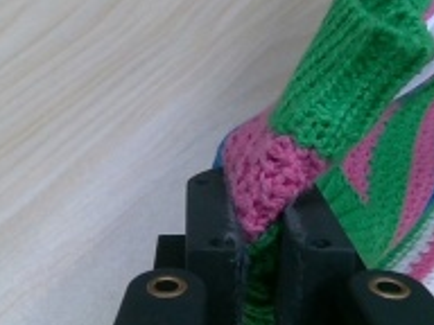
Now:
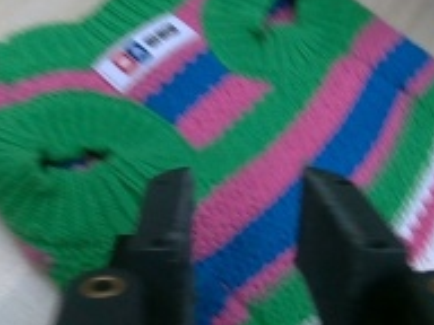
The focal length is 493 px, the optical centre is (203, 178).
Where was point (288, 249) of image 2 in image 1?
hidden
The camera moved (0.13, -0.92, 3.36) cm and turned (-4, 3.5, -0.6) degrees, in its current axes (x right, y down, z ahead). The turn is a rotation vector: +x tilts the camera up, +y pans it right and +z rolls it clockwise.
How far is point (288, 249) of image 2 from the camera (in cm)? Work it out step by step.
Same point in image 1: hidden, so can't triangulate
Depth ~ 13.8 cm
